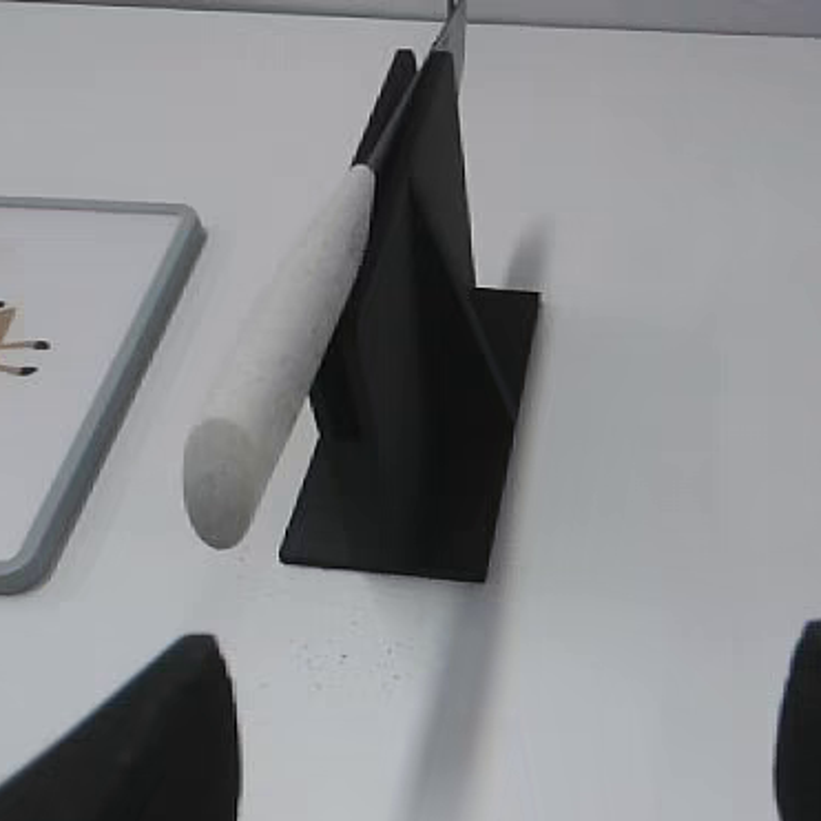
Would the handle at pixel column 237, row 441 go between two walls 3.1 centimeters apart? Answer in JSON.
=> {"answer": true}
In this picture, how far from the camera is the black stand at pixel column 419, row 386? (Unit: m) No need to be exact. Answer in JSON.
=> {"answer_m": 0.39}
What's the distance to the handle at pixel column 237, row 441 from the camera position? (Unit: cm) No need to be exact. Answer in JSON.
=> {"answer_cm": 25}
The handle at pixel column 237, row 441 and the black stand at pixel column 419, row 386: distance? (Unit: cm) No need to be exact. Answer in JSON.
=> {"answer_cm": 14}
